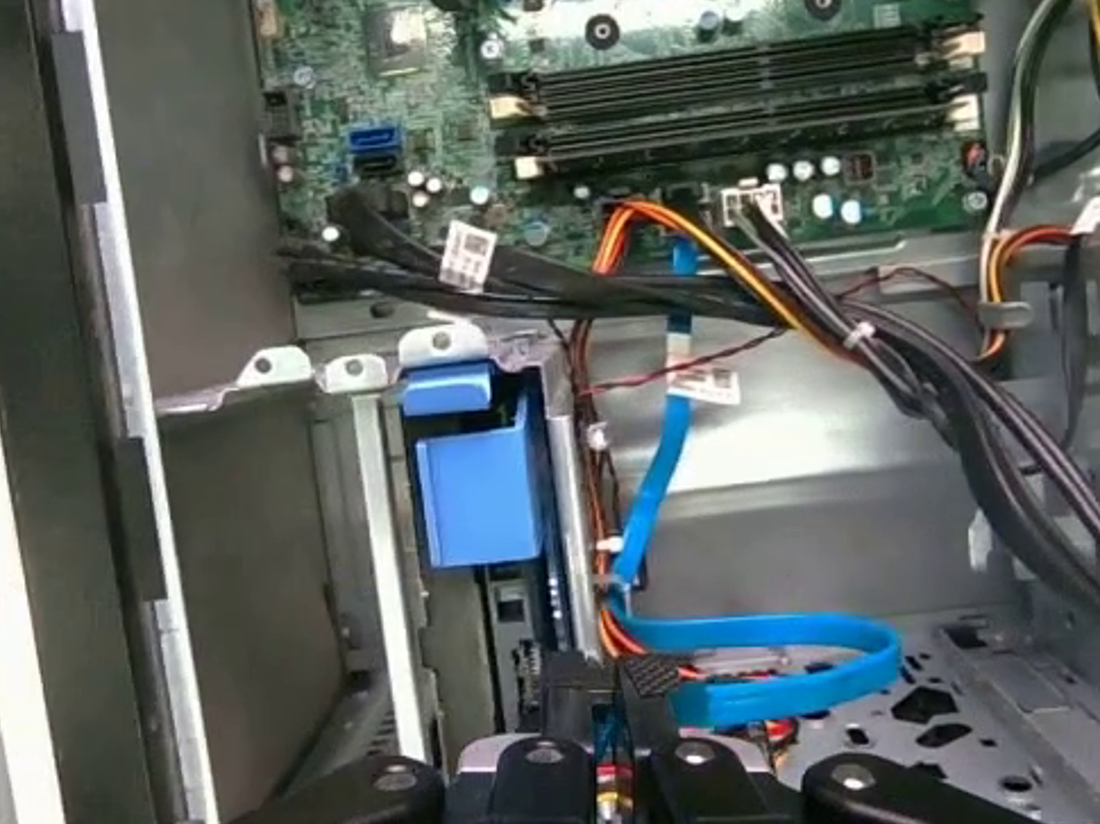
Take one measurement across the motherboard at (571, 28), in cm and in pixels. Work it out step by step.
True size ~ 24.3 cm
Edges: (255, 28), (976, 28)
Size in pixels = 976 - 255 = 721 px
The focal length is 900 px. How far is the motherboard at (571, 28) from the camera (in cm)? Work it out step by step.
Depth = focal length * true size / size in pixels = 900 * 24.3 / 721 = 30.3 cm
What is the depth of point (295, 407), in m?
0.326
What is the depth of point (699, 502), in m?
0.337
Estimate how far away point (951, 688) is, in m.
0.294
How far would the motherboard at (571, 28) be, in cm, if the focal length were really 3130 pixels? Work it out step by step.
Depth = focal length * true size / size in pixels = 3130 * 24.3 / 721 = 105.5 cm
